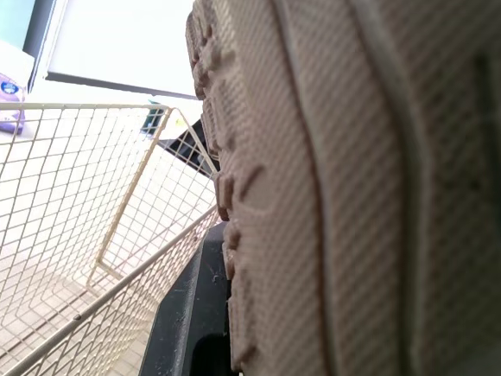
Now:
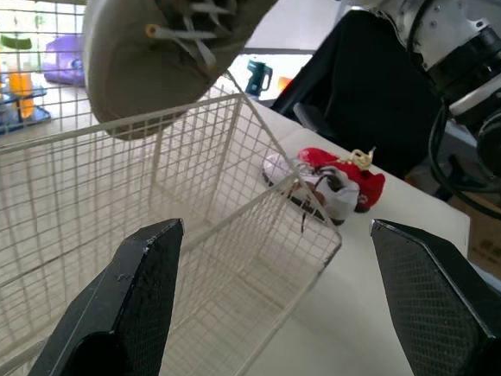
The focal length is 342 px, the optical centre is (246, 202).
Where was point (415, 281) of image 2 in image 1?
on the gripper
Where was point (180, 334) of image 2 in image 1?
out of view
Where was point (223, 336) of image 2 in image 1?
out of view
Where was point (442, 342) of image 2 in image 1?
on the gripper
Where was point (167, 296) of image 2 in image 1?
on the gripper
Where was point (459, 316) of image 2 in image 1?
on the gripper
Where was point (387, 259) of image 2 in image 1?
on the gripper
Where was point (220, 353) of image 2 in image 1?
out of view
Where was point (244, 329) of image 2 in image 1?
out of view
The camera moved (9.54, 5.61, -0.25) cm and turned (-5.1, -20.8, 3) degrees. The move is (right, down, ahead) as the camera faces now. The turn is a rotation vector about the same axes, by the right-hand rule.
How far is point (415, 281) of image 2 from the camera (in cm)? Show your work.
Match in image 1: it moves with the camera, so can't triangulate
Depth ≈ 7.7 cm
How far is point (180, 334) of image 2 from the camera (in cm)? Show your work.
Match in image 1: out of view, so can't triangulate
Depth ≈ 30.1 cm
